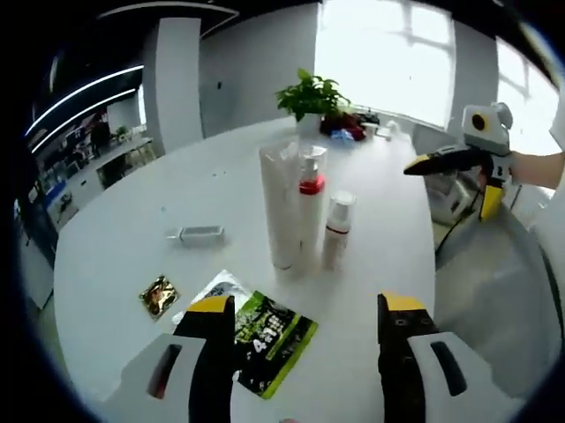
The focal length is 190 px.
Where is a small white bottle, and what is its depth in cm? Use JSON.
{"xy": [338, 226], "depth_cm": 21.5}
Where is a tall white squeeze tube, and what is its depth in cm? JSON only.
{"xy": [279, 158], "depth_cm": 15.2}
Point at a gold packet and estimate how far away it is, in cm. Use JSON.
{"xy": [161, 294], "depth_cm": 20.9}
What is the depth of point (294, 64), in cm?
182.4
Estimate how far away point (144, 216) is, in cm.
35.7
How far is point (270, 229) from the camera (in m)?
0.19
